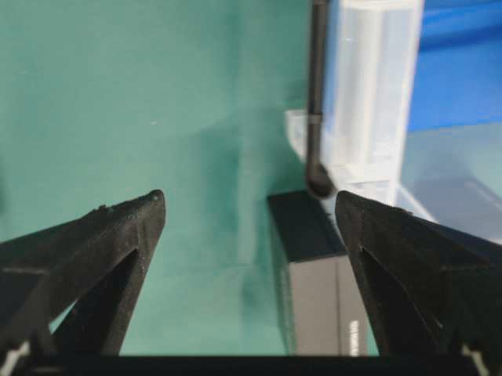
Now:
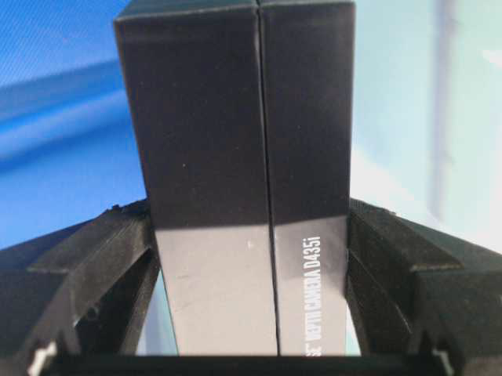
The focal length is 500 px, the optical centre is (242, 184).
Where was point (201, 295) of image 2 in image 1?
out of view
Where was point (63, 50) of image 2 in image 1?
out of view
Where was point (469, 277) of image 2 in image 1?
on the gripper
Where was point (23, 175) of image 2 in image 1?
[468, 54]
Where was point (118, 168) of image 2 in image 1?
out of view
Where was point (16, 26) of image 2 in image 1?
out of view
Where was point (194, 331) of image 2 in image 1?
out of view
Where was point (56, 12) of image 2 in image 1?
out of view
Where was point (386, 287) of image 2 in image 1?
on the gripper
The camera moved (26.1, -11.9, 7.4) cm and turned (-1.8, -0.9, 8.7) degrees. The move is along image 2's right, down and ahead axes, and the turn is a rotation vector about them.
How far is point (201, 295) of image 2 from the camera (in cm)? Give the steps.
Same point in image 1: out of view, so can't triangulate
Depth by eye ~ 13.3 cm
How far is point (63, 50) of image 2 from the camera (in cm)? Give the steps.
Same point in image 1: out of view, so can't triangulate
Depth by eye ~ 23.9 cm
